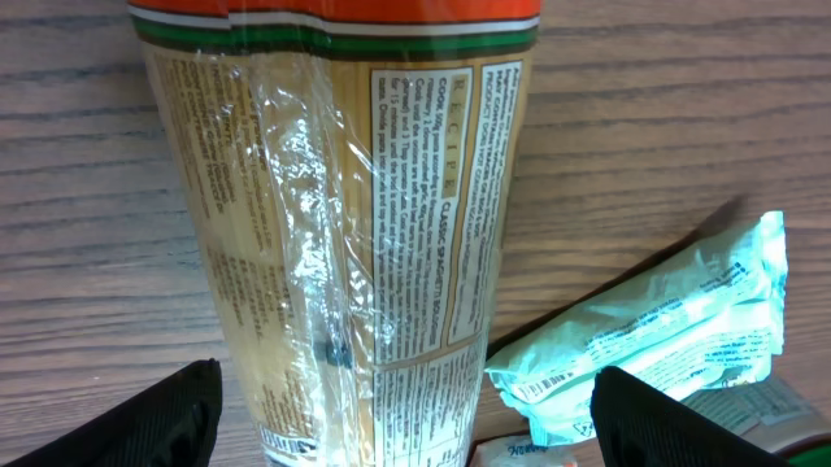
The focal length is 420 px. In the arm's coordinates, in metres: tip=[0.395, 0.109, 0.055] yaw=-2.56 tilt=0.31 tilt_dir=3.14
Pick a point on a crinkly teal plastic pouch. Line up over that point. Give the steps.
Crinkly teal plastic pouch: pixel (684, 324)
Spot straight below the gripper: (368, 242)
Offset right in the picture ≈ 0.121 m
Offset up in the picture ≈ -0.042 m
Picture right, in the arm's axes = (cos(yaw), sin(yaw)) = (cos(-2.56), sin(-2.56)) = (-0.836, -0.549)
Picture up, in the arm's axes = (-sin(yaw), cos(yaw)) = (0.549, -0.836)
Move = offset right * picture right + offset up * picture up = 0.121 * (-0.836, -0.549) + (-0.042) * (0.549, -0.836) = (-0.124, -0.031) m
Goal = tip + move = (0.395, 0.109) + (-0.124, -0.031) = (0.271, 0.078) m
Length of the move = sqrt((-0.124)^2 + (-0.031)^2) = 0.128 m
Lined up to begin with (within 0.02 m)? 0.128 >= 0.02, so no
